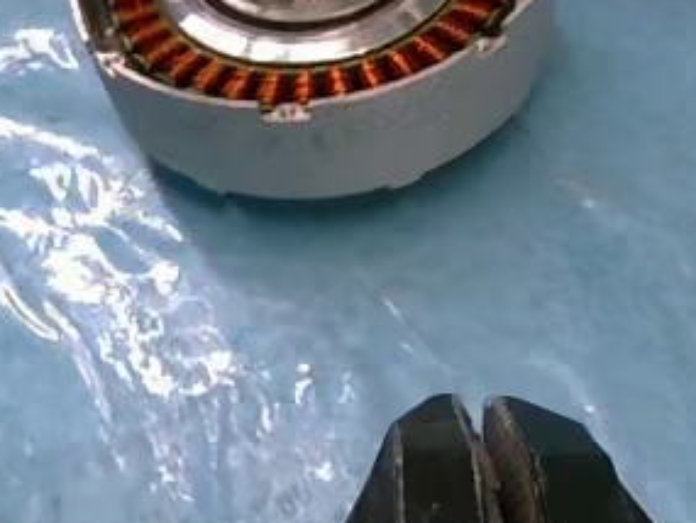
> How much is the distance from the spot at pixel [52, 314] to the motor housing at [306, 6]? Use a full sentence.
The spot at pixel [52, 314] and the motor housing at [306, 6] sit about 72 mm from each other.
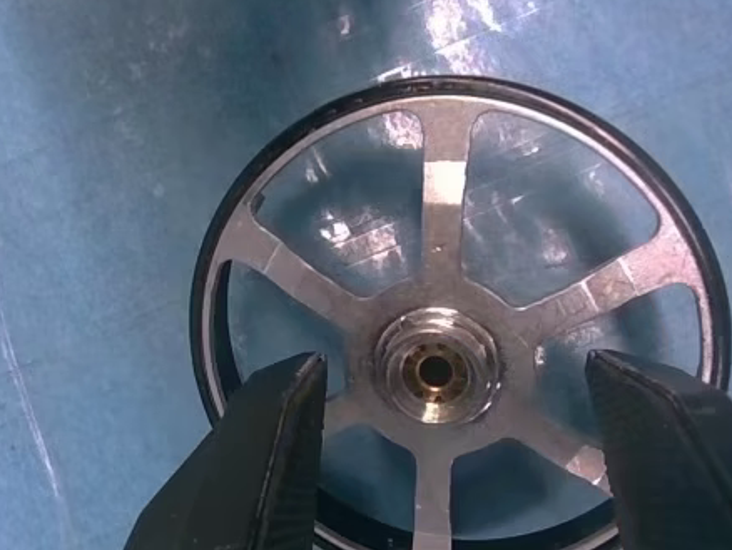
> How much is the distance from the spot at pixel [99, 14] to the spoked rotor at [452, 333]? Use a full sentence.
The spot at pixel [99, 14] and the spoked rotor at [452, 333] sit about 95 mm from each other.
